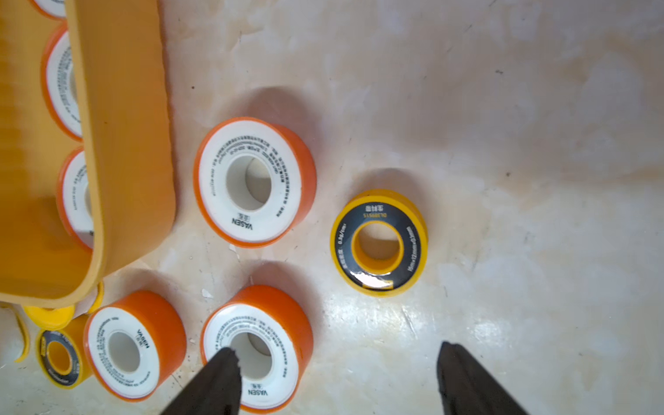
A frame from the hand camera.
How far from the camera would you say pixel (324, 56) is, in inches? No need to be exact. Return JSON. Answer: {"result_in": 7}
For my depth test, please say which of pixel (16, 14) and pixel (421, 86) is the farther object. Return JSON. Answer: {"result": "pixel (16, 14)"}
Pixel (354, 295): more than 18 inches from the lens or not? Return JSON. Answer: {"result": false}
Work out how far pixel (561, 219) is from the camera's viewpoint. (in inches) No need to be exact. Return JSON. Answer: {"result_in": 6}
For this image, determine the depth of pixel (248, 47). (in inches) No need to be exact. Return JSON. Answer: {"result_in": 7}
Estimate depth: pixel (359, 249). (in inches) No need to be exact. Return JSON. Answer: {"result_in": 7}
